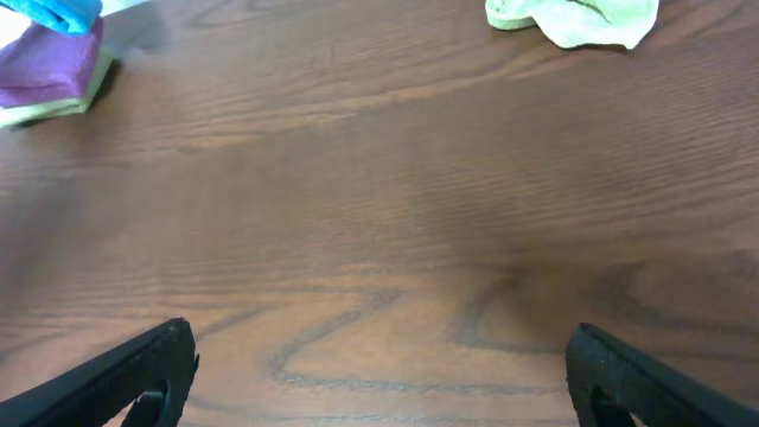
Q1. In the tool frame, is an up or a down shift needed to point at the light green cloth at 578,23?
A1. up

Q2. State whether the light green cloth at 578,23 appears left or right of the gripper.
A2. right

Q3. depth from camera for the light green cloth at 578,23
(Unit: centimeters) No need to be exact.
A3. about 32 cm

